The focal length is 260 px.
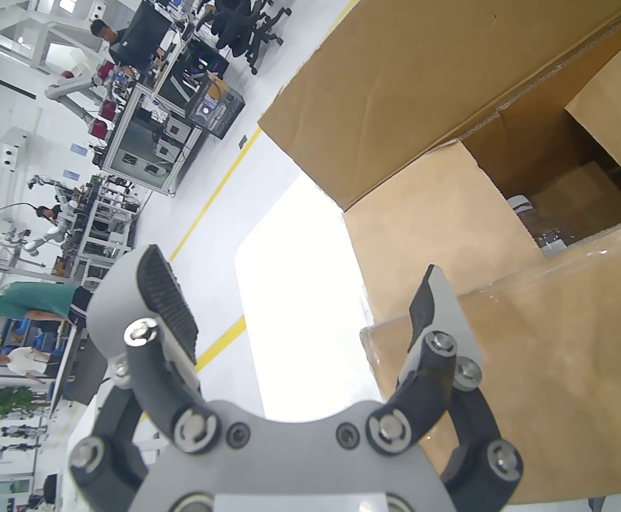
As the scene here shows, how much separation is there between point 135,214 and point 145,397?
18.631 ft

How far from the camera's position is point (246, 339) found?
157.6 cm

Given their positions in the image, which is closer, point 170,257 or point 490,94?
point 490,94

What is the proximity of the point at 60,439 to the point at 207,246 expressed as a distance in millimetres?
5565

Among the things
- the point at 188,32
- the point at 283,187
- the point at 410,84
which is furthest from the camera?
the point at 188,32

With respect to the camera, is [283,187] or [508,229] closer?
[508,229]

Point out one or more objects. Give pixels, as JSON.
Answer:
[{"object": "potted plant", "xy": [0, 400]}]

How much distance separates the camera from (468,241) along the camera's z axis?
7.28 inches

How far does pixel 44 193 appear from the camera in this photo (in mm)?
4407

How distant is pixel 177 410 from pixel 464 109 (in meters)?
0.27

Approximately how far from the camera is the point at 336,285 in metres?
0.46

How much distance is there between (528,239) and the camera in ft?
0.53

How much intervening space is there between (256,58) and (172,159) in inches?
60.62

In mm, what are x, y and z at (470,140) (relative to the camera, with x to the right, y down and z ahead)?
(140, -101, 226)

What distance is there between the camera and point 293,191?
24.18 inches

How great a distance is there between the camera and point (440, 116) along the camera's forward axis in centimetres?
21.1

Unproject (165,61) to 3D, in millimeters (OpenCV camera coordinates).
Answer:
(-1516, -2036, 2499)

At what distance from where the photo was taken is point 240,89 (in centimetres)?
279.9
